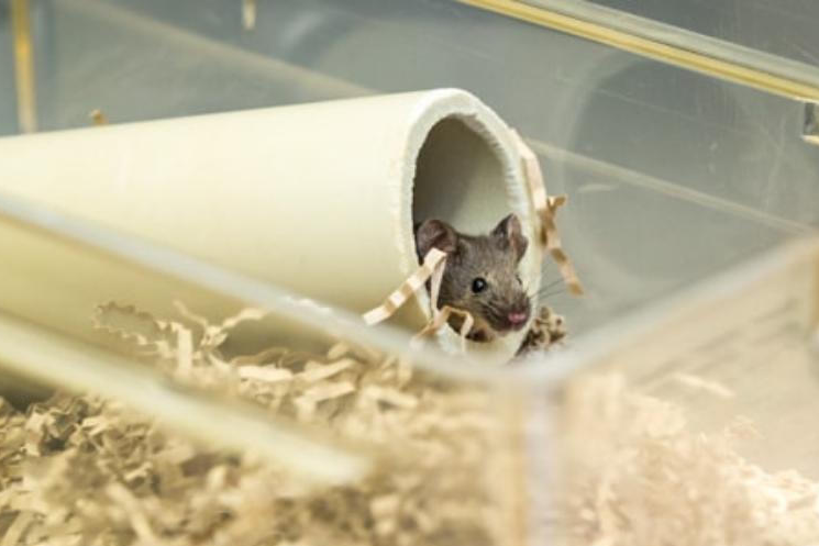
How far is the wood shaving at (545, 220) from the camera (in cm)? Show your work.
Edges: (511, 128), (580, 293)
Physical size ≈ 3.7 cm
Apparent size = √((580 - 511)² + (293 - 128)²) = 179 px
Focal length ≈ 3670 px
Depth = focal length × physical size / apparent size = 3670 × 3.7 / 179 = 75.9 cm
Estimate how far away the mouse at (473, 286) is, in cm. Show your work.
Edges: (506, 216), (505, 334)
Physical size ≈ 2.4 cm
Apparent size = √((506 - 505)² + (334 - 216)²) = 118 px
Depth = focal length × physical size / apparent size = 3670 × 2.4 / 118 = 74.6 cm
